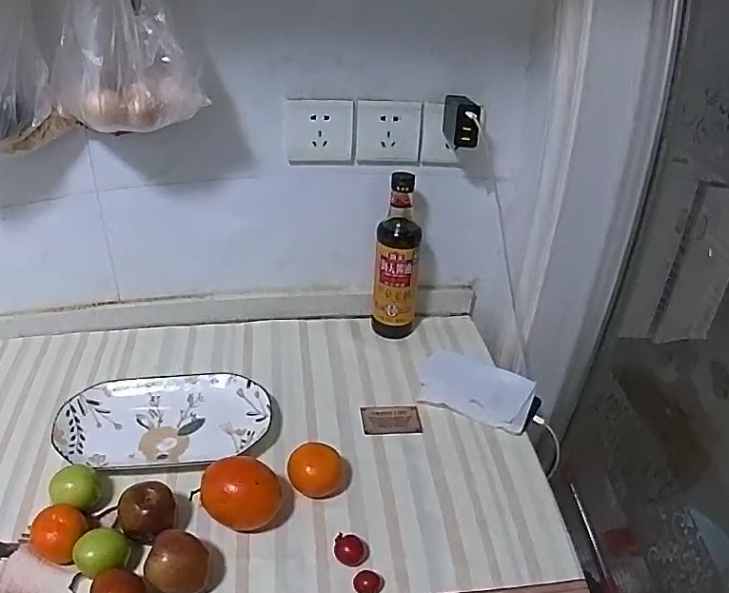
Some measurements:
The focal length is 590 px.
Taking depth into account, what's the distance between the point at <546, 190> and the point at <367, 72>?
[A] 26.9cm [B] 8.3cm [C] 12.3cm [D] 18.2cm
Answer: [A] 26.9cm
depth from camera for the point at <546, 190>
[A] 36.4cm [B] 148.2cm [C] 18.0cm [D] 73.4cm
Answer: [D] 73.4cm
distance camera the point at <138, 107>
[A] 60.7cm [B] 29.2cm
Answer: [A] 60.7cm
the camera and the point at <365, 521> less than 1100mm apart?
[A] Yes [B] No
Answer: [A] Yes
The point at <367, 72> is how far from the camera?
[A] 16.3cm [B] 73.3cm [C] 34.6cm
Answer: [B] 73.3cm
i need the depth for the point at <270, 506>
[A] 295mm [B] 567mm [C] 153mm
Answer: [B] 567mm
